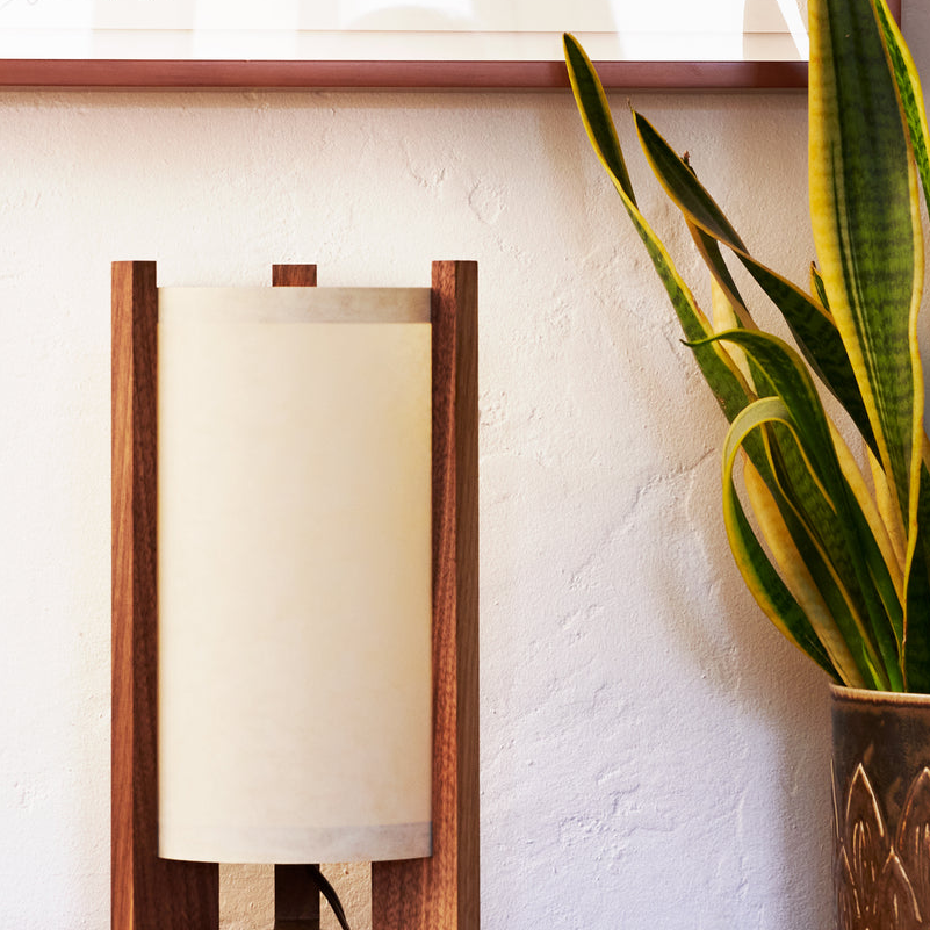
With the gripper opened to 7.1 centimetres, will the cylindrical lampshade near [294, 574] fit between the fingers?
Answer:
no
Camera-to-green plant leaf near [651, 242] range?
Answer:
113.5 centimetres
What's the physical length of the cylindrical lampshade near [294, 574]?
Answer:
27.9 centimetres
